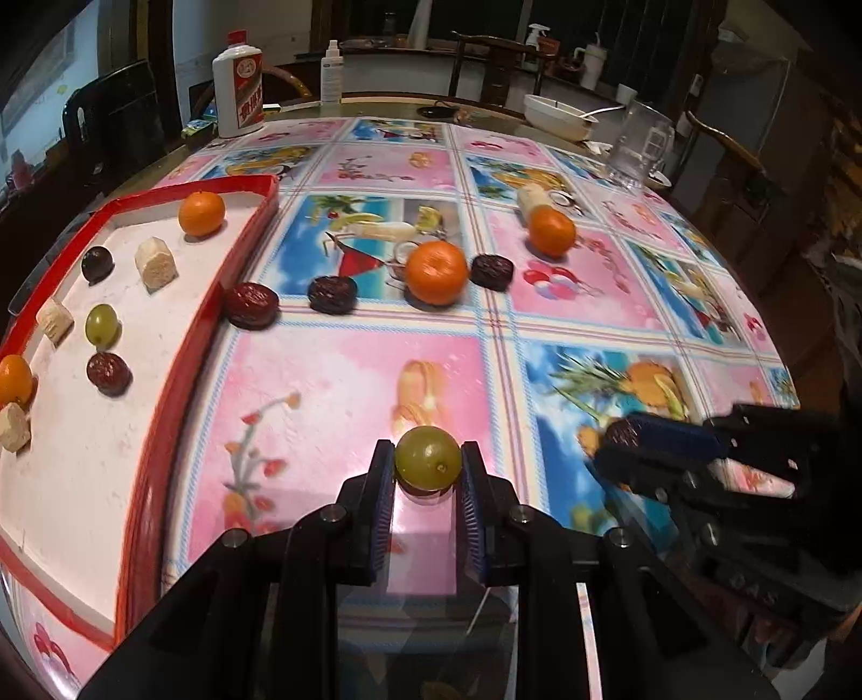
Suppose each object is pasted where the other one was. Is the dark fruit at (249, 305) now to the right or left of the green grape at (426, 453)? Answer: right
Suppose the gripper picks items starting from the bottom of the frame and working up. Which of the dark fruit at (249, 305) or the green grape at (426, 453) does it pick second? Answer: the dark fruit
Measuring horizontal pixel position from the image's left edge, is the dark fruit at (249, 305) nearer to that edge than the green grape at (426, 453)? Answer: yes
Looking from the bottom of the picture upward, is the green grape at (426, 453) seen earlier than the dark fruit at (249, 305)? Answer: yes
If you ran np.flipud on the photo, which side would the red-rimmed tray at (256, 193) appear on, right or left? Answer: left
